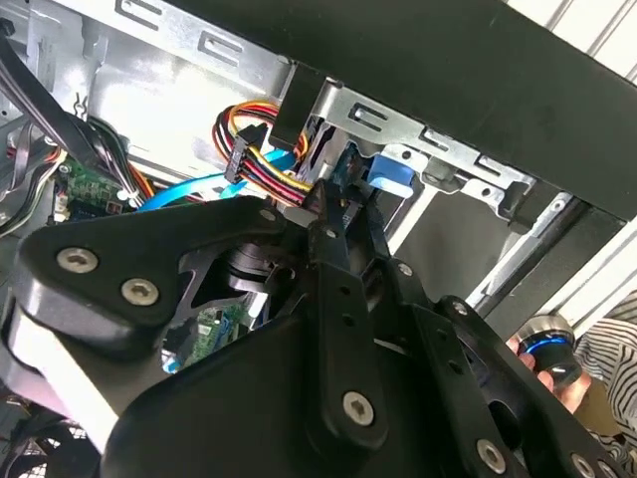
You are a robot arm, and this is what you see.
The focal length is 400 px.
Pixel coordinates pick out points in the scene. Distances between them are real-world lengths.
Report the point-to-point distance between pixel (46, 393) and pixel (110, 199). 10.2 in
I want to know how far pixel (46, 393) is from the camera. 2.7 in
Range to pixel (555, 407)? 3.6 in
what depth is pixel (492, 65) at 4.3 in
